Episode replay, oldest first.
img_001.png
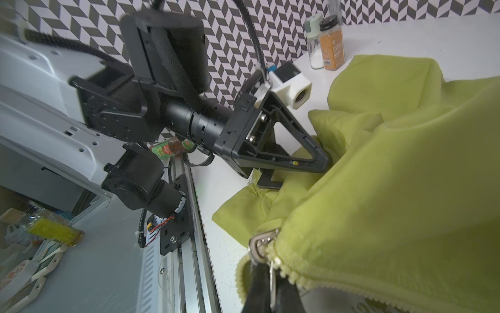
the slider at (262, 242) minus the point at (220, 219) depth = -188 millimetres
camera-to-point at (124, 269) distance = 344 millimetres
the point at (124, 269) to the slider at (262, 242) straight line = 415 millimetres
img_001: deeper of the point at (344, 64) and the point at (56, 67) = the point at (344, 64)
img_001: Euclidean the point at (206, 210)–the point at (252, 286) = 302 millimetres
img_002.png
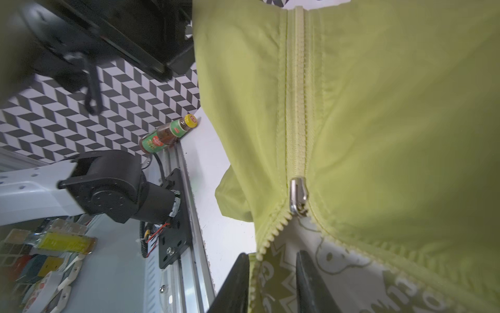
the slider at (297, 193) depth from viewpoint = 94 millimetres
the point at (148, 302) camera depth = 274 millimetres
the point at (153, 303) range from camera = 267 millimetres
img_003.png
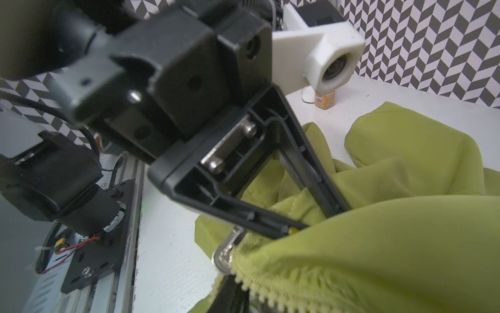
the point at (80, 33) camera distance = 94 millimetres
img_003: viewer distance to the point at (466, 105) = 370 millimetres
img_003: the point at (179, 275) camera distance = 222 millimetres
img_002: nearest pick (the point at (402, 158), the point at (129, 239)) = the point at (402, 158)
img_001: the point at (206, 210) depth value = 346 millimetres
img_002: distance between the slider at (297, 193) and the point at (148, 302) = 330 millimetres
